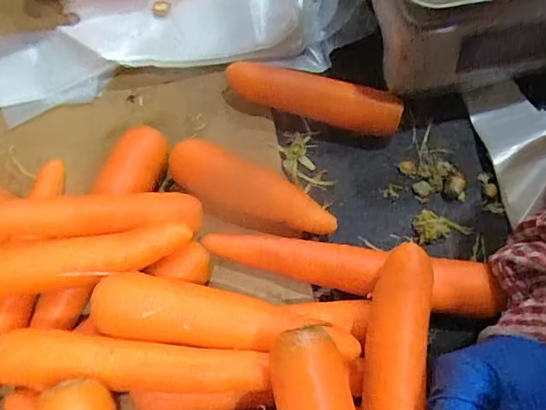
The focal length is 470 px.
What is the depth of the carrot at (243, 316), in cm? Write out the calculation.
Endpoints: (90, 312), (359, 343)
True size ≈ 17.0 cm
Size in the image = √((359 − 90)² + (343 − 312)²) = 271 px
Depth = focal length × true size / size in the image = 470 × 17.0 / 271 = 29.5 cm
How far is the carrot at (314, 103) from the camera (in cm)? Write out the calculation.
Endpoints: (225, 74), (402, 118)
True size ≈ 14.6 cm
Size in the image = √((402 − 225)² + (118 − 74)²) = 182 px
Depth = focal length × true size / size in the image = 470 × 14.6 / 182 = 37.7 cm
